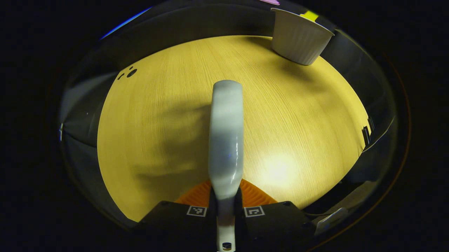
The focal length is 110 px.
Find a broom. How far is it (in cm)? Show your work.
Position in the image: (226, 136)
Endpoints: (208, 166), (243, 166)
Apparent size = 243 - 208 = 35 px
True size ≈ 3.4 cm
Distance = focal length · true size / apparent size = 110 · 3.4 / 35 = 10.7 cm
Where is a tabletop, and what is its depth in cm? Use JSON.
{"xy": [158, 140], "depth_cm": 18.6}
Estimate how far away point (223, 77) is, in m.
0.221
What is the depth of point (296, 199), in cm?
14.1
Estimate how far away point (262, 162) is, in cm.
17.0
